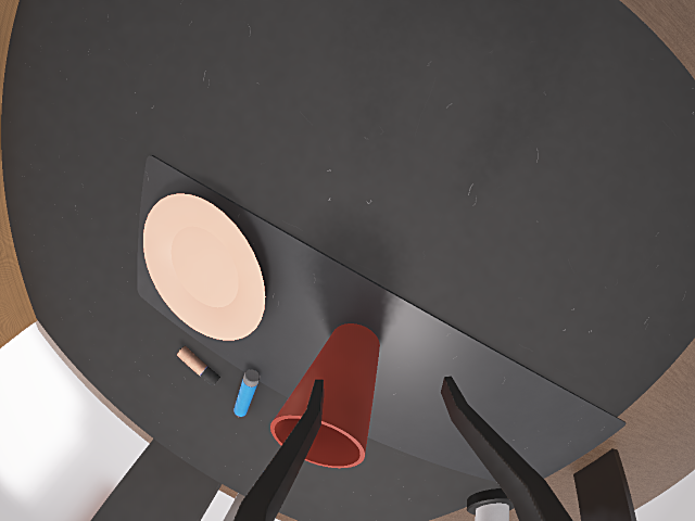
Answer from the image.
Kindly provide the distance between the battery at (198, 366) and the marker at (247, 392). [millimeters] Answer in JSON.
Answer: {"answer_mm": 81}
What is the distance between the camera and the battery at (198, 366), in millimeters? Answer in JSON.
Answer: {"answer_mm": 346}
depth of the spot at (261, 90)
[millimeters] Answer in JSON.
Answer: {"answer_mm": 197}
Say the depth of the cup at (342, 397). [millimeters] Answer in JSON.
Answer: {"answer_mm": 179}
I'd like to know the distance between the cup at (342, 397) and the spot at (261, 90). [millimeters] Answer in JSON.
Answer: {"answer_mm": 228}
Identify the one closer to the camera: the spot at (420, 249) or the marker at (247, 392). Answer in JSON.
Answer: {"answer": "spot at (420, 249)"}
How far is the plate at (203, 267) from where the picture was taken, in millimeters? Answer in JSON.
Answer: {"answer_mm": 277}
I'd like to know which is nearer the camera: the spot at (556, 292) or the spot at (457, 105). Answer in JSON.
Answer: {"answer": "spot at (457, 105)"}
